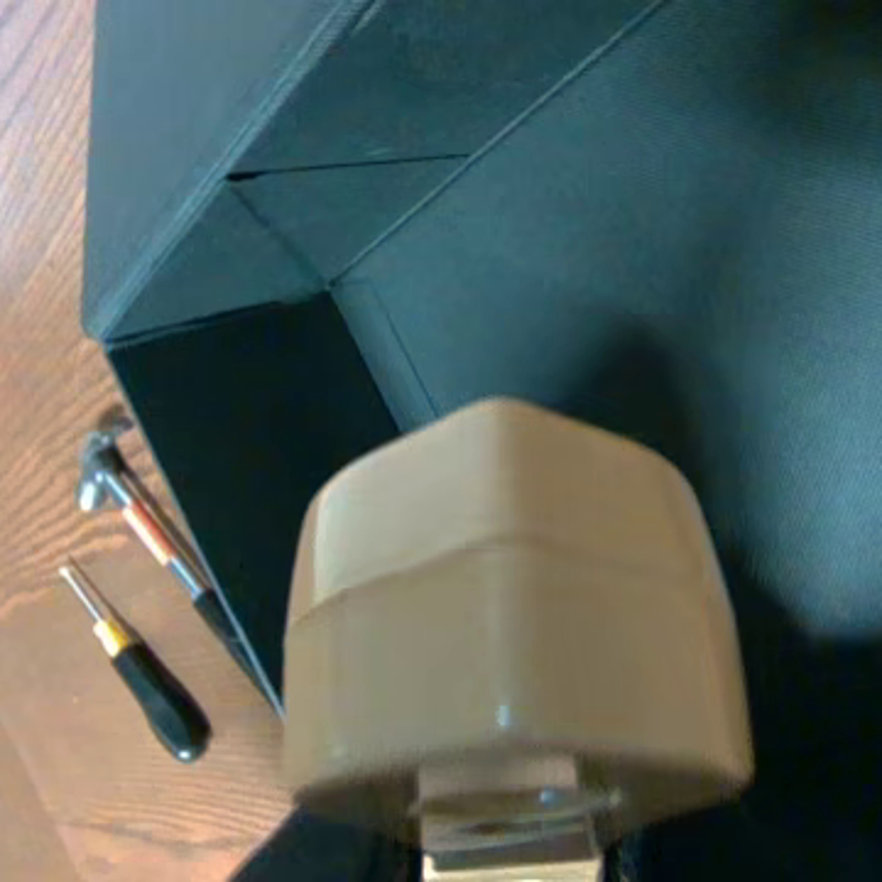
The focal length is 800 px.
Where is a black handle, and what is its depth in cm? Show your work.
Position in the image: (180, 723)
Endpoints: (122, 649), (203, 754)
Size in pixels = √((203 - 122)² + (754 - 649)²) = 133 px
True size ≈ 7.6 cm
Depth = focal length × true size / size in pixels = 800 × 7.6 / 133 = 45.7 cm
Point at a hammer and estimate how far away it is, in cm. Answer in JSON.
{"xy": [109, 481], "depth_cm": 39.1}
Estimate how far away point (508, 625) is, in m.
0.06
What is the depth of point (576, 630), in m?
0.07
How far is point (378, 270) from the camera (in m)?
0.24
